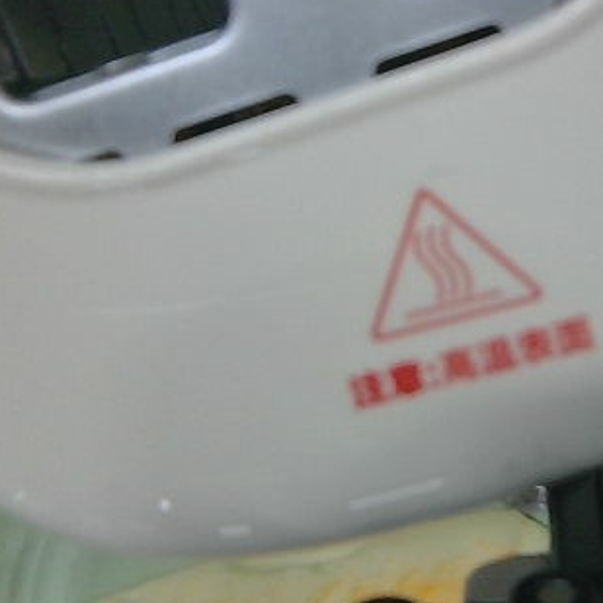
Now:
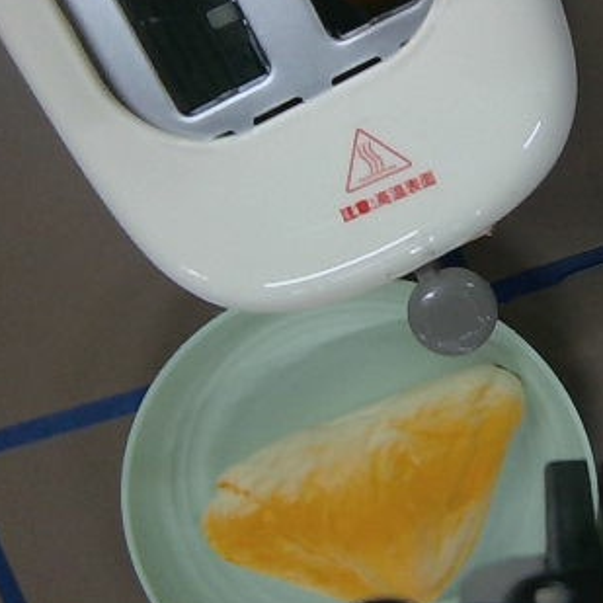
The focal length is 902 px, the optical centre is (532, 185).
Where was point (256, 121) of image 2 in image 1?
[181, 138]
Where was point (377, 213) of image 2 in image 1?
[438, 399]
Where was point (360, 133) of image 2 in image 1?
[426, 202]
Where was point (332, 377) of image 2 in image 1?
hidden
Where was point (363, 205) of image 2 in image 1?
[409, 376]
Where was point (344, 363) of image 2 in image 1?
hidden
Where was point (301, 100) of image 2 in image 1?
[295, 102]
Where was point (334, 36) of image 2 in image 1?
out of view
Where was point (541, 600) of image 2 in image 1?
on the gripper
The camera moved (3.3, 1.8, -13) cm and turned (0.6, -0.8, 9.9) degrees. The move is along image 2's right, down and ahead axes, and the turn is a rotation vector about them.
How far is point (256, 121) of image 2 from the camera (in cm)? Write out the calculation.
Match in image 1: (181, 138)
Lens distortion: small
Corrected for the turn = (181, 138) rotated by (-0.6, 0.8, -9.9) degrees = (193, 207)
Disparity in y = 207 - 121 = 86 px
Pixels from centre = 207 - 185 = 22 px
Depth = (focal length * move down - pixels from centre * move ahead) / disparity = (902 * 1.8 - 22 * (-13)) / 86 = (1623.6 - (-286)) / 86 = 1909.6 / 86 = 22.2 cm
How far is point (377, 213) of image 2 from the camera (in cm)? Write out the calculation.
Match in image 1: (438, 399)
Lens distortion: small
Corrected for the turn = (438, 399) rotated by (-0.6, 0.8, -9.9) degrees = (489, 421)
Disparity in y = 421 - 213 = 208 px
Pixels from centre = 421 - 185 = 236 px
Depth = (focal length * move down - pixels from centre * move ahead) / disparity = (902 * 1.8 - 236 * (-13)) / 208 = (1623.6 - (-3068)) / 208 = 4691.6 / 208 = 22.6 cm
